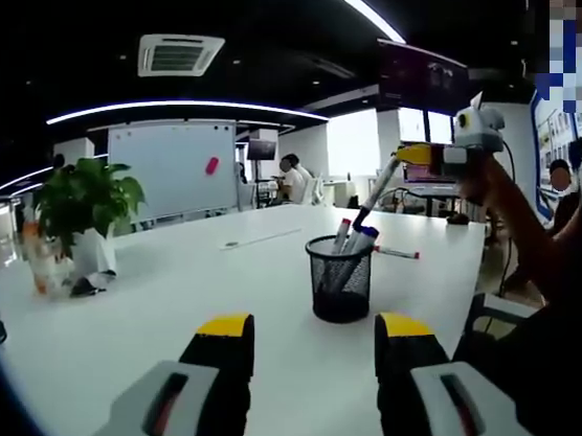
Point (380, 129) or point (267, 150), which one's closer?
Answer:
point (267, 150)
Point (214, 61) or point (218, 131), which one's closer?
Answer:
point (218, 131)
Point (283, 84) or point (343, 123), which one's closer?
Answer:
point (283, 84)
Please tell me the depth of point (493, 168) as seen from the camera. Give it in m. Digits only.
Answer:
0.21
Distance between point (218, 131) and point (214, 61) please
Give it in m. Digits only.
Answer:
2.11
